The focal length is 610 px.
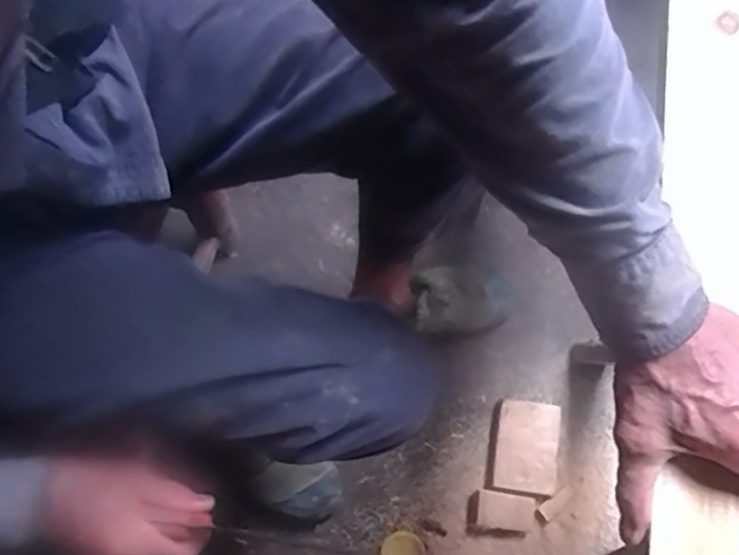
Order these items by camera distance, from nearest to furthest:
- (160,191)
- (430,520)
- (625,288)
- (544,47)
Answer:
(544,47)
(625,288)
(160,191)
(430,520)

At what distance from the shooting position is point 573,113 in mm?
285

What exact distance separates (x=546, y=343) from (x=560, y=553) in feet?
0.943

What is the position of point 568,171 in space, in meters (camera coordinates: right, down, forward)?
(0.100, -0.053, 0.302)

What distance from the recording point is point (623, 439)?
35.1 cm

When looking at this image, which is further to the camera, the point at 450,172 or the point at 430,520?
the point at 430,520

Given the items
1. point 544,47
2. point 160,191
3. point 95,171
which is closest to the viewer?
point 544,47

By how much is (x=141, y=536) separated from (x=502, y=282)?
63.7 centimetres

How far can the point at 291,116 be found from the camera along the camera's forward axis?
498 millimetres

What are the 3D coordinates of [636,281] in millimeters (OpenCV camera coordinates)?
(145, 2, 322)

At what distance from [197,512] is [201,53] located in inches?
13.55

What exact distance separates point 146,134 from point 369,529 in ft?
1.870

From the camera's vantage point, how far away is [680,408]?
336 millimetres

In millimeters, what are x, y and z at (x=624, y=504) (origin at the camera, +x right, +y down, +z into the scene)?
(153, 135, 351)

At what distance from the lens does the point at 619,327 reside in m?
0.342

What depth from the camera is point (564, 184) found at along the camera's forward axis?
1.008 ft

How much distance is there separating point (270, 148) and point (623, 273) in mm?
326

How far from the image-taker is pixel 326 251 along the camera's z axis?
3.044ft

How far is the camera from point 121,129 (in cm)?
47.3

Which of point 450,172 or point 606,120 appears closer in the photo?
point 606,120

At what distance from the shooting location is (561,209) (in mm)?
315

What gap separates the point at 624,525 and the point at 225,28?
1.465 ft

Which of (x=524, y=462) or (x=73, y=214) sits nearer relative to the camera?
(x=73, y=214)
